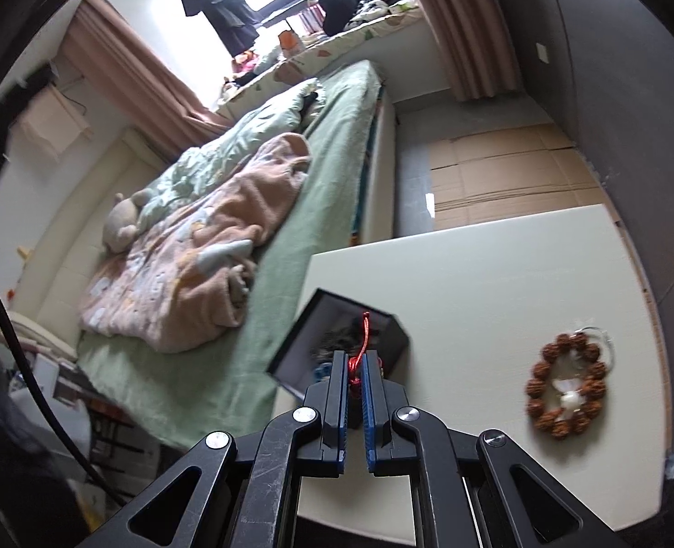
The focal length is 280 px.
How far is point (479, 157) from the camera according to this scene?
3.329 feet

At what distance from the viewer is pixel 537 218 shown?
0.907 ft

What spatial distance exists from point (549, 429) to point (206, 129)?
2.23 metres

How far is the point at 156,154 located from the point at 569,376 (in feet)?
8.95

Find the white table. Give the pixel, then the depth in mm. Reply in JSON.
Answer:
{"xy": [484, 285], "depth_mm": 276}

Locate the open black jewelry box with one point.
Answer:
(342, 344)

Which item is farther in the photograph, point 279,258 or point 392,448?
point 279,258

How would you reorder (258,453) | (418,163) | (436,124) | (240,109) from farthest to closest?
(240,109), (436,124), (418,163), (258,453)

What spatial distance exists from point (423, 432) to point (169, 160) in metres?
2.62

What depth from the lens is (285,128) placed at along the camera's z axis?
770 millimetres

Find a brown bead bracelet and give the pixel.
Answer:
(566, 385)

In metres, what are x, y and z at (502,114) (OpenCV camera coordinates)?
(0.839, -0.841, 1.097)

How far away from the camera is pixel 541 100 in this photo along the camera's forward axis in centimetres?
94.1

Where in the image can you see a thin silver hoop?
[598,334]

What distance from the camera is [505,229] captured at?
295mm

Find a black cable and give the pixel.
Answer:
(23,357)

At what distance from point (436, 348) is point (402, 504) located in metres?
0.16

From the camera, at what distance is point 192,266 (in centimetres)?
44.9

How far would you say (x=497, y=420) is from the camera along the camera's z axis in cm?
19.4

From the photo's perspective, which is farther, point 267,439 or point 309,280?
point 309,280

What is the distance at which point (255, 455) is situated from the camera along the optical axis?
0.06 m

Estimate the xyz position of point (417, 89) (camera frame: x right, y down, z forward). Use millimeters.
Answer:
(467, -1126, 1386)
